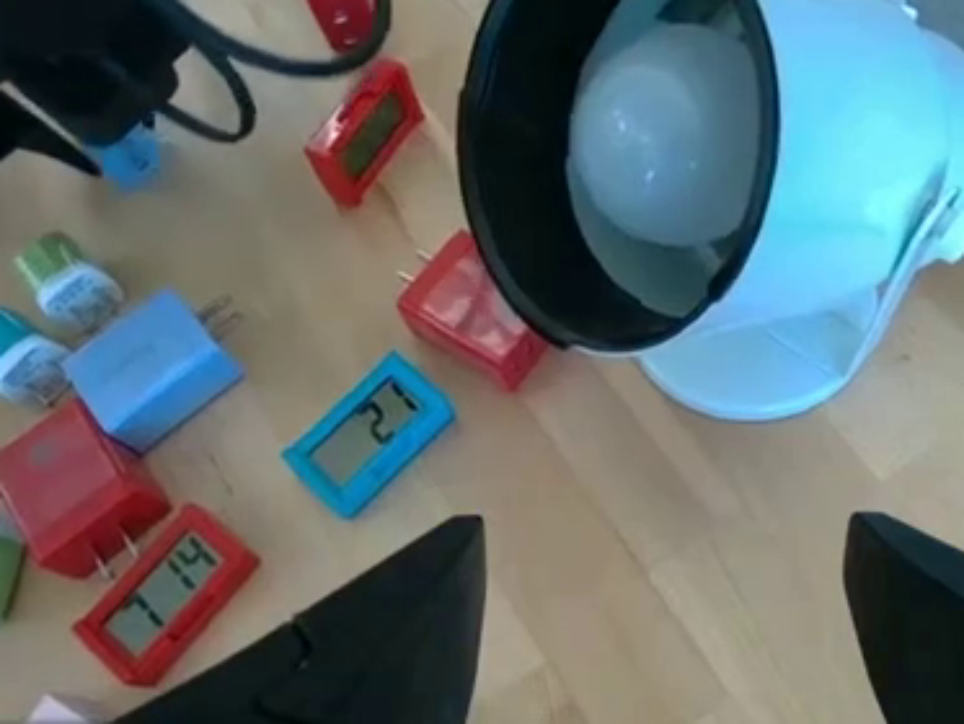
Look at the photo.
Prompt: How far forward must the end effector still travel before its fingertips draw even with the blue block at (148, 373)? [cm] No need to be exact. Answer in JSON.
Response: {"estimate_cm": 23}

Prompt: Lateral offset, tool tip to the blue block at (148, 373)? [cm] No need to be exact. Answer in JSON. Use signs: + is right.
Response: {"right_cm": -20}

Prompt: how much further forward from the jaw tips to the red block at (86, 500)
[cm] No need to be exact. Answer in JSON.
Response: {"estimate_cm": 20}

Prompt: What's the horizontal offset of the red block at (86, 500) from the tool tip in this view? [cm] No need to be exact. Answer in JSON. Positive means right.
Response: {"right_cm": -21}

